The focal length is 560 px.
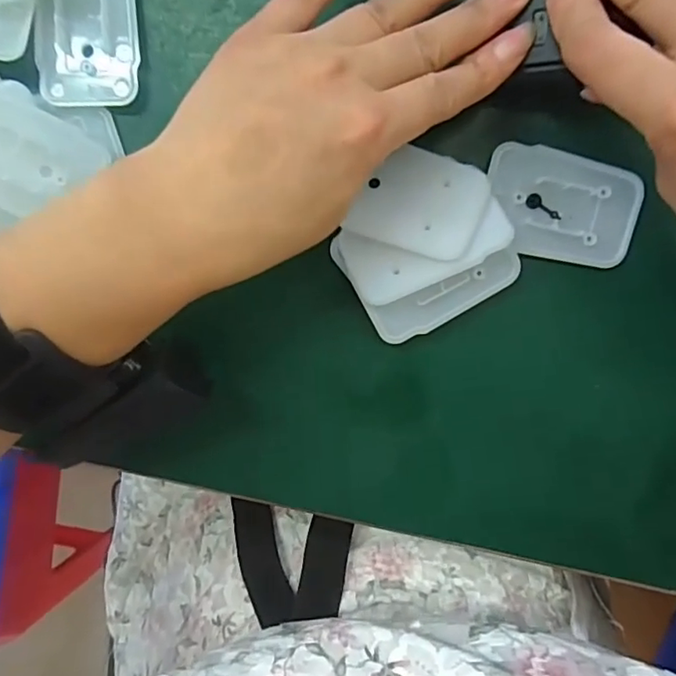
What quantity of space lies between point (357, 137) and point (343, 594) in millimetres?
230

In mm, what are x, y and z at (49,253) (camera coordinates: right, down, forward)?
(-89, -26, 173)

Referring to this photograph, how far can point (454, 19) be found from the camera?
0.207m

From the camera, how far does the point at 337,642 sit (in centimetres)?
21.7

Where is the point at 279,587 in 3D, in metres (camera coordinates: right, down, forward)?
(-0.031, 0.134, 0.303)

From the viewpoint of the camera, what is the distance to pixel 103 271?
0.581 feet

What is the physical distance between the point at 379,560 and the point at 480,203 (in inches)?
7.66

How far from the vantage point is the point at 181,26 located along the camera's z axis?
246 millimetres

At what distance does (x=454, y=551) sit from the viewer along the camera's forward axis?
0.315 metres

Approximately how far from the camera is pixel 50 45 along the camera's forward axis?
0.798 feet

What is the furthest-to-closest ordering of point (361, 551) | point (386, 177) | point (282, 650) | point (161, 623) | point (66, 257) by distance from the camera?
point (161, 623) > point (361, 551) > point (386, 177) > point (282, 650) > point (66, 257)

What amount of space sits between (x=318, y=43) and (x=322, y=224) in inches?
2.33

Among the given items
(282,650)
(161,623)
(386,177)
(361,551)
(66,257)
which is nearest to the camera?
(66,257)

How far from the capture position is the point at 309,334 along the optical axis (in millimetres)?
263

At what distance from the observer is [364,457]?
0.279 meters

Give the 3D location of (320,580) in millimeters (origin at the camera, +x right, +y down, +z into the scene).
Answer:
(-9, 129, 299)

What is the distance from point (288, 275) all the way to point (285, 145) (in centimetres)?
7.8

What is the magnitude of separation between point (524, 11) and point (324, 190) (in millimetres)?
108

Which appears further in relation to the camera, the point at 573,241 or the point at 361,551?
the point at 361,551

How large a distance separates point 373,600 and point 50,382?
0.200 metres

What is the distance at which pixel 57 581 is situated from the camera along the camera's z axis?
67.6 centimetres

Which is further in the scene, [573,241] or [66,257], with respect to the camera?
[573,241]

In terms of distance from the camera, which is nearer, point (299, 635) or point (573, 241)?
point (299, 635)
